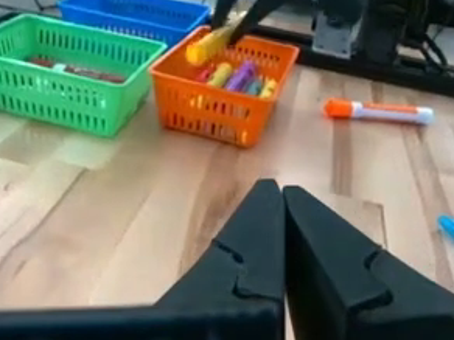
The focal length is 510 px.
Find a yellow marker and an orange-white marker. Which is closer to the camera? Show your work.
Yellow marker: at (207, 48), depth: about 46.0 cm
Orange-white marker: at (341, 107), depth: about 52.6 cm
Compare the depths: 46.0 < 52.6
Closer to the camera: yellow marker
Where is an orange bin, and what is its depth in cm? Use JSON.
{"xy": [202, 111], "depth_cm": 43.2}
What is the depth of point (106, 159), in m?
0.400
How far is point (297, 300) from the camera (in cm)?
8.6
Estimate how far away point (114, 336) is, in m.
0.035
